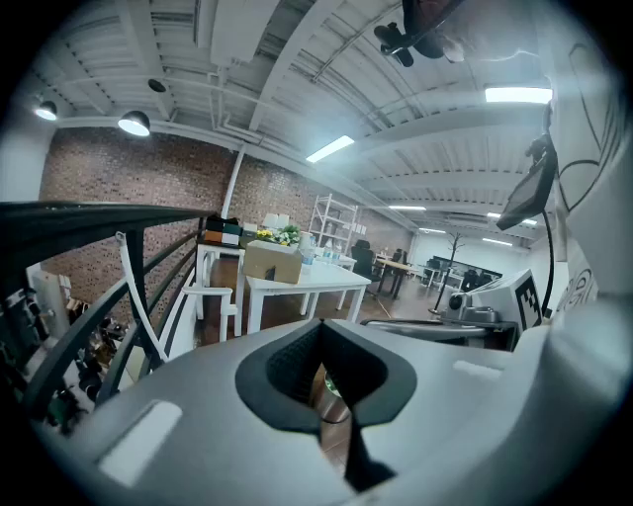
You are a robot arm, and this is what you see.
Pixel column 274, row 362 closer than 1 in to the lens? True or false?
False.
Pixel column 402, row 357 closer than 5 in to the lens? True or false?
True.
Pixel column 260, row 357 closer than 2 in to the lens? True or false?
False.
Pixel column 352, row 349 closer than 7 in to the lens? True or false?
True.
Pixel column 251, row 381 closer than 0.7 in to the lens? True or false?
False.
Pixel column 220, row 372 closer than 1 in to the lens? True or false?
False.
